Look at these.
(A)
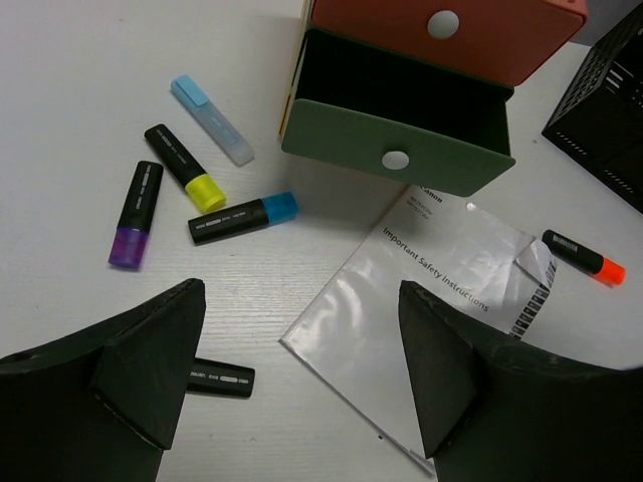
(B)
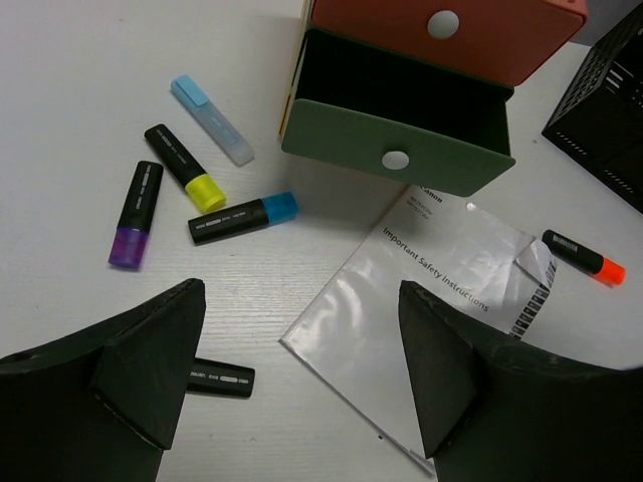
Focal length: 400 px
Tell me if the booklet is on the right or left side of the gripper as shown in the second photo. right
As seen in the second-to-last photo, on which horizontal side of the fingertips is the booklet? right
